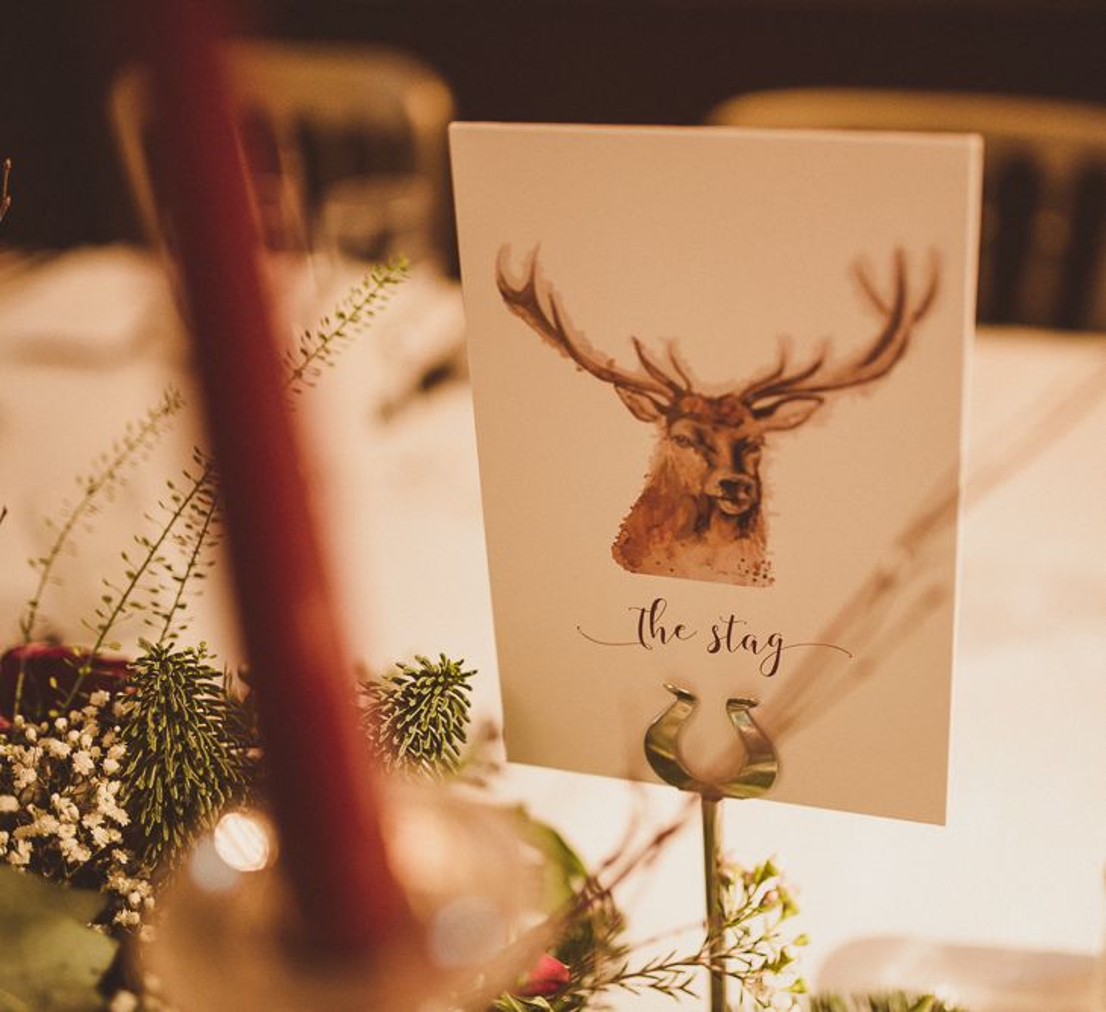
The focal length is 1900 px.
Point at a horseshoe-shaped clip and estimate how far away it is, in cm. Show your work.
Location: (679, 771)
Opposite edges: (649, 727), (777, 771)
Size in pixels = sqrt((777 - 649)^2 + (771 - 727)^2) = 135 px
Real size: about 3.4 cm
Distance from the camera = focal length * real size / size in pixels = 1900 * 3.4 / 135 = 47.9 cm
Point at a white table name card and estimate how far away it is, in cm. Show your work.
Location: (724, 440)
Opposite edges: (676, 131), (773, 797)
Size in pixels = sqrt((773 - 676)^2 + (797 - 131)^2) = 673 px
Real size: about 16.0 cm
Distance from the camera = focal length * real size / size in pixels = 1900 * 16.0 / 673 = 45.2 cm
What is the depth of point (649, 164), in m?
0.424
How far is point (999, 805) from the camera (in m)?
0.636
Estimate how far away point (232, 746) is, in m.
0.483
